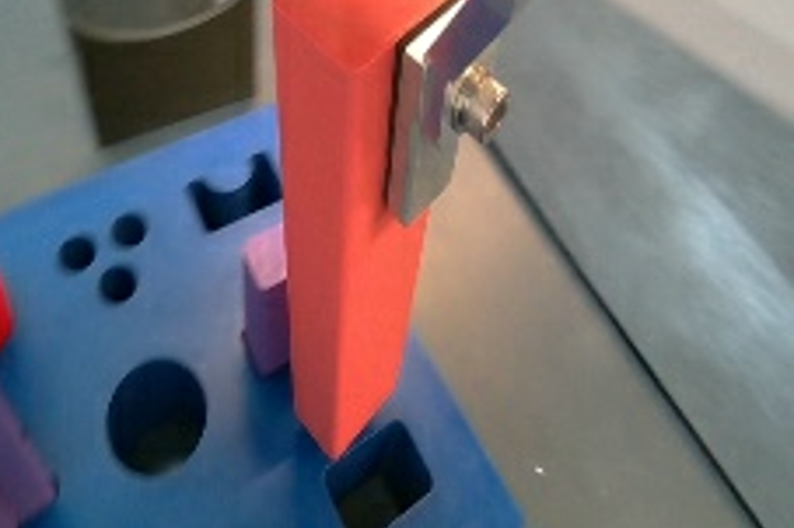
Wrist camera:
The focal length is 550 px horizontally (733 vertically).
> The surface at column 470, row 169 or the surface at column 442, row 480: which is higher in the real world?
The surface at column 442, row 480.
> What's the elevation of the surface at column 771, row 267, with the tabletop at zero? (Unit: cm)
5.8 cm.
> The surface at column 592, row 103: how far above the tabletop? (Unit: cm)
4.9 cm.
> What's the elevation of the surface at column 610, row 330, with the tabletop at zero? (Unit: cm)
0.0 cm.
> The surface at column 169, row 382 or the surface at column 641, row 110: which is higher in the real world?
The surface at column 641, row 110.
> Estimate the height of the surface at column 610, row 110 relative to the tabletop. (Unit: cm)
5.2 cm.
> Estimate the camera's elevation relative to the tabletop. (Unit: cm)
27.7 cm.
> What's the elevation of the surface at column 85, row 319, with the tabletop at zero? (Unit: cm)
5.0 cm.
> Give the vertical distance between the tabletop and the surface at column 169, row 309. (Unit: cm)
4.9 cm.
